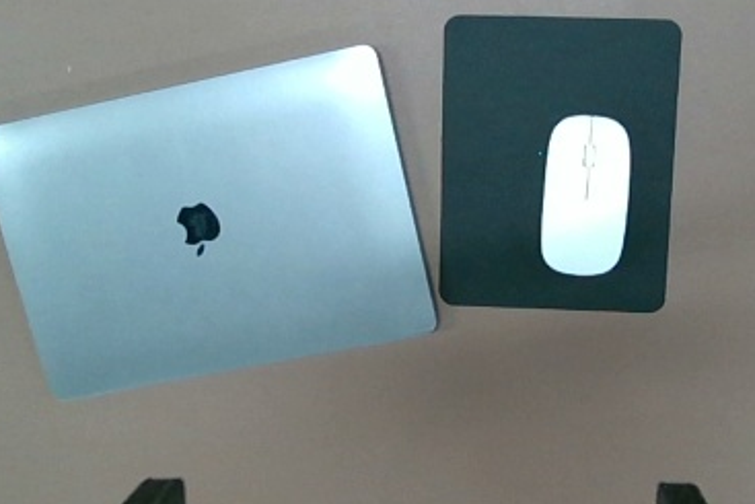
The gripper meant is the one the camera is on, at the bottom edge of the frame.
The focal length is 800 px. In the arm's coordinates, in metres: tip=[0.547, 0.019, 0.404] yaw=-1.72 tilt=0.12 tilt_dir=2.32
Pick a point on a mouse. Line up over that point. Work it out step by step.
Mouse: pixel (587, 159)
Where the gripper would land: (501, 184)
Offset right in the picture: about 0.060 m
Offset up in the picture: about 0.016 m
Picture right, in the arm's axes = (cos(yaw), sin(yaw)) = (cos(-1.72), sin(-1.72)) = (-0.149, -0.989)
Picture up, in the arm's axes = (-sin(yaw), cos(yaw)) = (0.989, -0.149)
Move = offset right * picture right + offset up * picture up = 0.060 * (-0.149, -0.989) + 0.016 * (0.989, -0.149) = (0.007, -0.062) m
Goal = tip + move = (0.547, 0.019) + (0.007, -0.062) = (0.554, -0.043) m
Distance to move = sqrt(0.007^2 + (-0.062)^2) = 0.062 m
Lined up already (within 0.02 m)? 0.062 >= 0.02, so no
